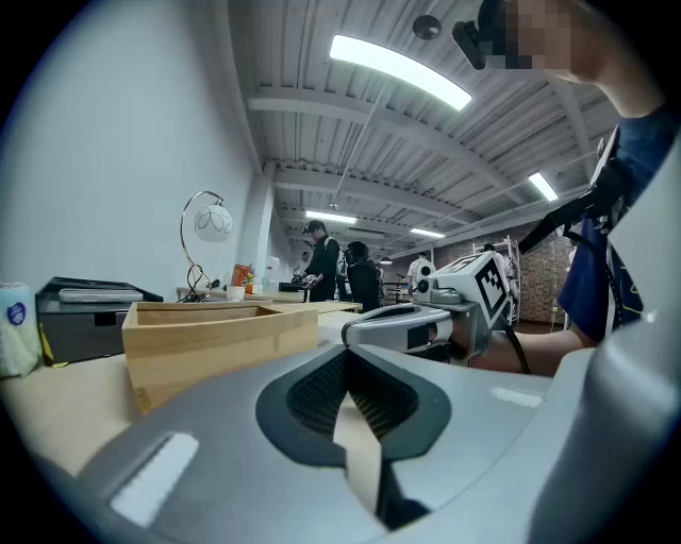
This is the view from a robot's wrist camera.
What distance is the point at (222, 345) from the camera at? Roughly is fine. 15 centimetres
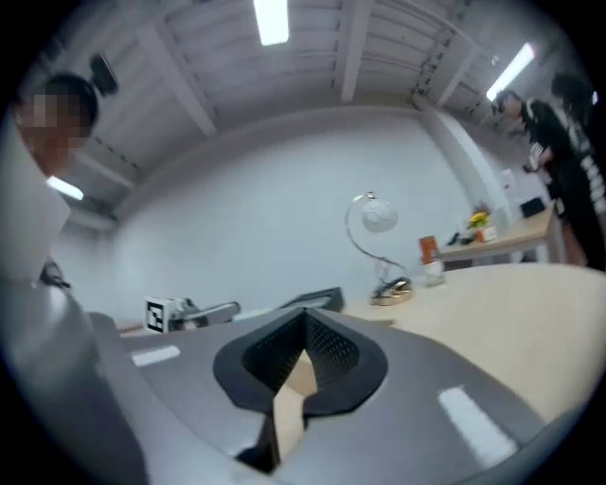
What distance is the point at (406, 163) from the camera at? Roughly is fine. 123 centimetres
